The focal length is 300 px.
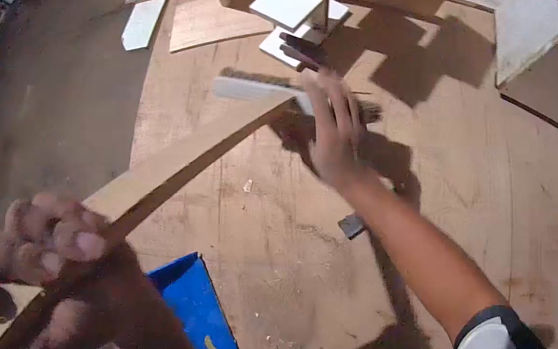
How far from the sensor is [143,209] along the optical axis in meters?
0.18

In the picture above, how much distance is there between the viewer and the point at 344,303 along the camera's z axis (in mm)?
562

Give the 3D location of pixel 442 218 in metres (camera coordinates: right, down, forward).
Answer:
(0.353, 0.092, 0.569)

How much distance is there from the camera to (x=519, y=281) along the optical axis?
0.52 metres

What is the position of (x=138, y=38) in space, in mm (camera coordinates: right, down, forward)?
(-412, -386, 719)

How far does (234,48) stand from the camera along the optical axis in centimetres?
68.3

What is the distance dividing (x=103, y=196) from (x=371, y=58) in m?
0.65

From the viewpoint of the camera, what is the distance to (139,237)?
0.64 m

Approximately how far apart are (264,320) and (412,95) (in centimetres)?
60.3

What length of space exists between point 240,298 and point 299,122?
0.39 m

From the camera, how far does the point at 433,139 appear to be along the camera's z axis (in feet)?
1.96

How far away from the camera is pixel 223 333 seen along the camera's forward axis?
57.5cm

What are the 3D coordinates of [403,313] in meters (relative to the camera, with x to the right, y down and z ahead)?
(0.258, 0.295, 0.539)

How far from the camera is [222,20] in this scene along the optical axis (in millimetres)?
697

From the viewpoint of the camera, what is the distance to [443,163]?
0.59 meters
